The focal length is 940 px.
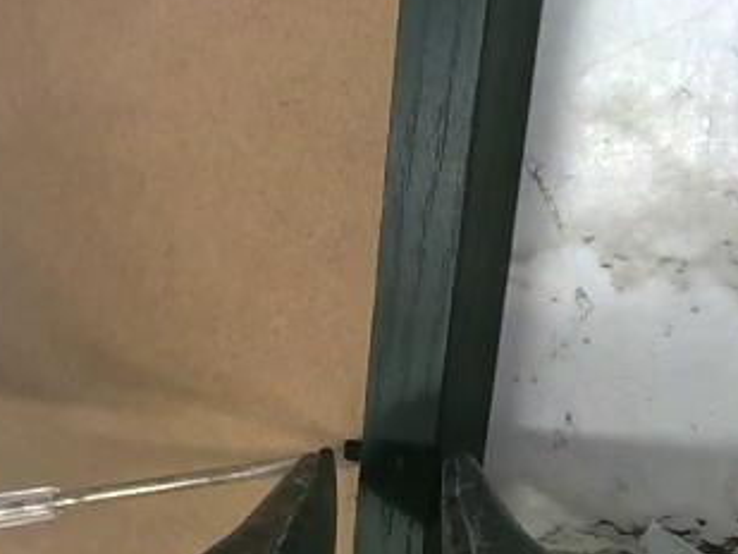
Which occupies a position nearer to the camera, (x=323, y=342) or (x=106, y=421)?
(x=323, y=342)

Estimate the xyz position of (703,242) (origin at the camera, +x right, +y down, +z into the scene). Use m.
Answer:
(0.046, -0.005, 0.127)

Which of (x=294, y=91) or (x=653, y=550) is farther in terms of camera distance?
(x=294, y=91)

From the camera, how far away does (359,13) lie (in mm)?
149

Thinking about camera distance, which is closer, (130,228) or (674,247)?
(674,247)

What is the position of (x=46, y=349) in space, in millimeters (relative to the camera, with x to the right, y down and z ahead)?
(-72, 17, 213)

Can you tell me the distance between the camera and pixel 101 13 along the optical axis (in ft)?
0.61

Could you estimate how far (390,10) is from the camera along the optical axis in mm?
146

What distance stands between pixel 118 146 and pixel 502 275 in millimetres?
85

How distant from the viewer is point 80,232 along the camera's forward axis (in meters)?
0.20

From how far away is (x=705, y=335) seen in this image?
128 millimetres

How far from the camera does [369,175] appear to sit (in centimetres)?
15.1

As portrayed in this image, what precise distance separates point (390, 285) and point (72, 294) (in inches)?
3.45

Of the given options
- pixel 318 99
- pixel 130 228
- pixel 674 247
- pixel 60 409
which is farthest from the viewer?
pixel 60 409

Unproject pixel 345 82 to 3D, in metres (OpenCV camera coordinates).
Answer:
(-0.004, -0.031, 0.152)

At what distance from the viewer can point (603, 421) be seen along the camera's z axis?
0.14 meters

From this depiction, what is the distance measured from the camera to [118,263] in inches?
7.61

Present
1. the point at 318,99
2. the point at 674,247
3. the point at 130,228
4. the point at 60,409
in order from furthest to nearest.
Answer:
the point at 60,409 > the point at 130,228 > the point at 318,99 > the point at 674,247

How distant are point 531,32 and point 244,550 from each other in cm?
8.4

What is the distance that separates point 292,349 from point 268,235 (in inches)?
0.81

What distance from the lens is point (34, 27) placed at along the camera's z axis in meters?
0.20
